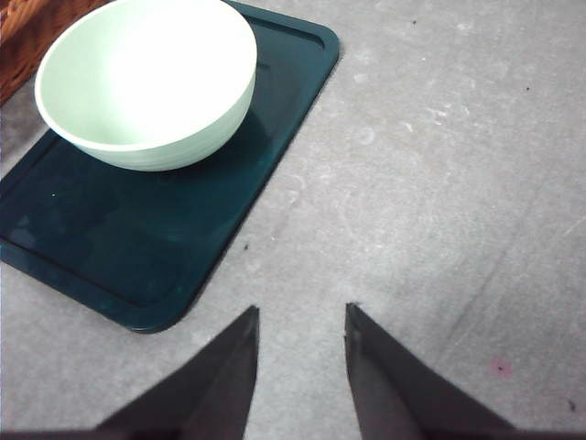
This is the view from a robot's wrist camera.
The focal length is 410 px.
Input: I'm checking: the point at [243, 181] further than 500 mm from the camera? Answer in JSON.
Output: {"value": false}
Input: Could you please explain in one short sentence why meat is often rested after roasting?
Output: Resting helps the meat keep more of its juices when it is cut.
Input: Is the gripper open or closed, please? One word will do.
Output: Open
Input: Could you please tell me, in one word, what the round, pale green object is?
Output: Bowl
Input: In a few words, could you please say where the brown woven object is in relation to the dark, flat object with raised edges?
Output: Next to it
